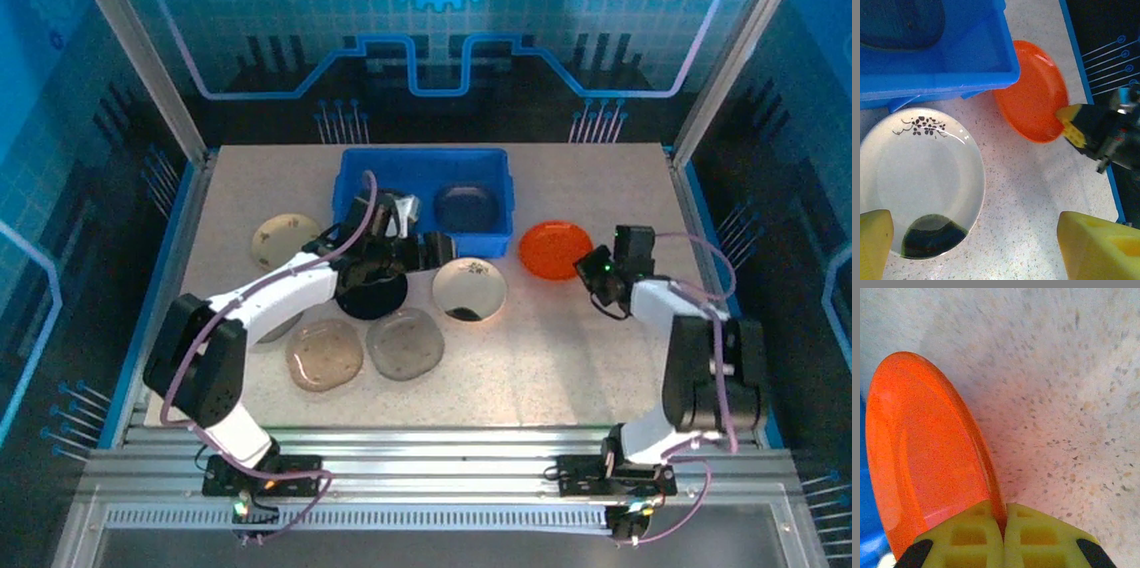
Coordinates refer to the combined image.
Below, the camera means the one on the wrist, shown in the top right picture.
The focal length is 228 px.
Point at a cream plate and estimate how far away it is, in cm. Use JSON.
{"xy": [916, 175], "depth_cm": 24.3}
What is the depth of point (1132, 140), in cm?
28.2
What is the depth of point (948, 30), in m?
0.268
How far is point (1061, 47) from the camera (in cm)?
52.9
